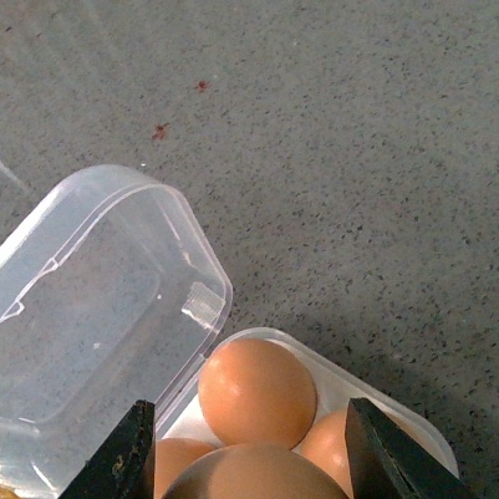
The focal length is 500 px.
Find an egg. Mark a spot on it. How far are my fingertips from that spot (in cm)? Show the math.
Where the fingertips would meet: pixel (237, 416), depth ~ 10.0 cm
Egg: pixel (256, 392), depth ~ 16.6 cm
Forward = object depth - fingertip depth = 16.6 - 10.0 = 6.6 cm
Right of the fingertips ~ 1.2 cm
Down from the fingertips ~ 0.7 cm
Distance = sqrt(forward**2 + right**2 + down**2) = sqrt(6.6**2 + 1.2**2 + 0.7**2) = 6.7 cm
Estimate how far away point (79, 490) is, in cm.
7.1
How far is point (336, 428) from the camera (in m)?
0.148
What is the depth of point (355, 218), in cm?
25.0
